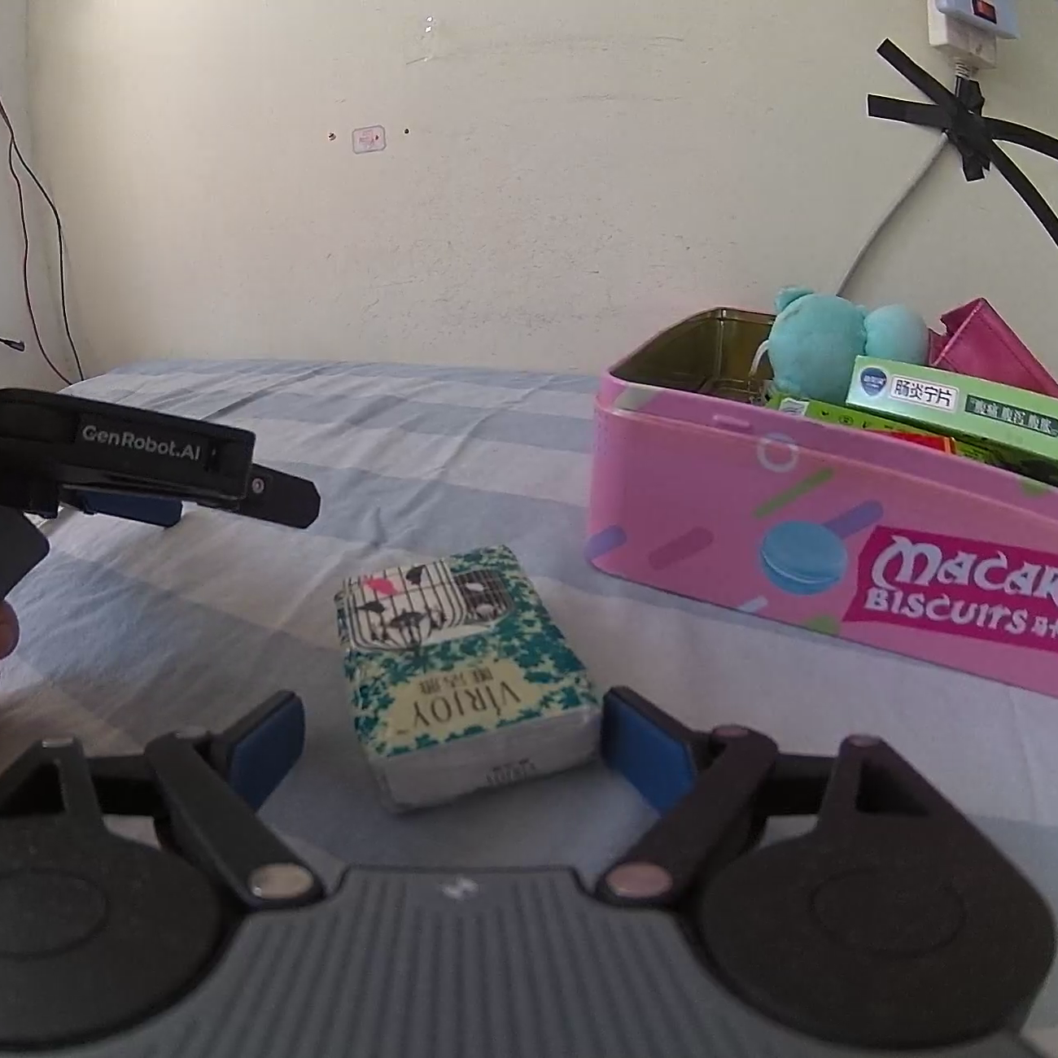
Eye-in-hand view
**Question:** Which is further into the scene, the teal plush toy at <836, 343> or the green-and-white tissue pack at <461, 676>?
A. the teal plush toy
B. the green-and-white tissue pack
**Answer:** A. the teal plush toy

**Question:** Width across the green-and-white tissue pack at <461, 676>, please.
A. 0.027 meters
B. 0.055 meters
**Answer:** B. 0.055 meters

